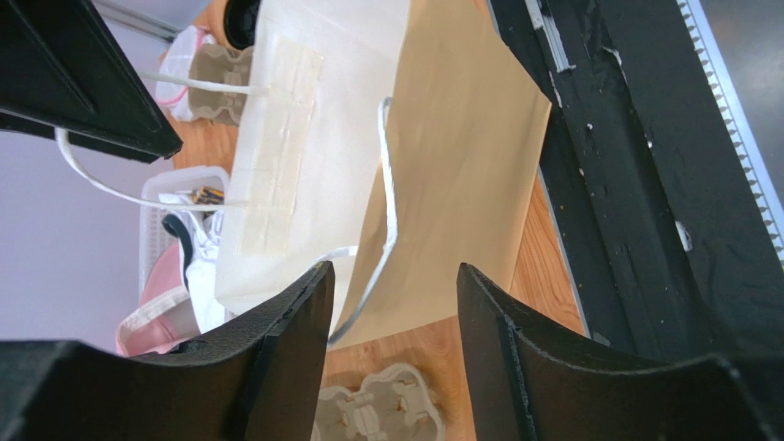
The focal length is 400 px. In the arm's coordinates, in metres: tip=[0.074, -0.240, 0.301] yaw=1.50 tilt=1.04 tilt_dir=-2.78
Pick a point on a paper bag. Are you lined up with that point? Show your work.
Paper bag: at (469, 111)
Spot straight below the gripper: (573, 249)
Error right in the image ≈ -0.025 m
Error up in the image ≈ 0.096 m
Image right, in the arm's axes = (cos(yaw), sin(yaw)) = (cos(1.50), sin(1.50)) = (0.071, 0.997)
Image up, in the arm's axes = (-sin(yaw), cos(yaw)) = (-0.997, 0.071)
Move = error right × image right + error up × image up = -0.025 × (0.071, 0.997) + 0.096 × (-0.997, 0.071) = (-0.097, -0.018) m
Goal = tip + move = (0.074, -0.240) + (-0.097, -0.018) = (-0.023, -0.258) m
Distance to move = √((-0.097)² + (-0.018)²) = 0.099 m
Lined up (within 0.02 m)? 0.099 ≥ 0.02, so no
